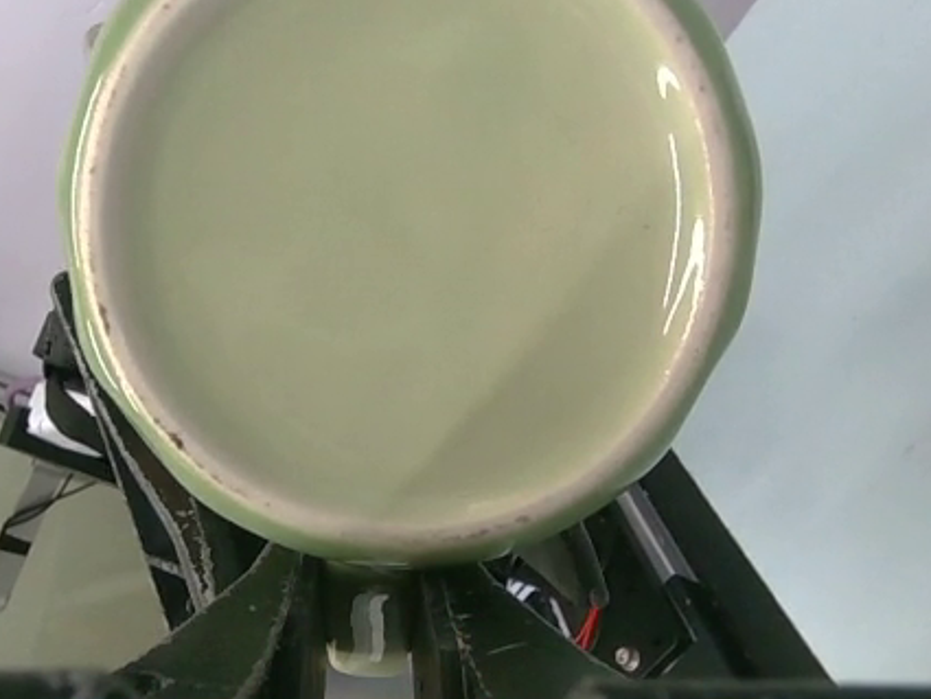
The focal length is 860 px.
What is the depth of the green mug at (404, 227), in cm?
9.5
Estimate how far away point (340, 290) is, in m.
0.095
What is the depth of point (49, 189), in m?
0.664
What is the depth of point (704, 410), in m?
0.525
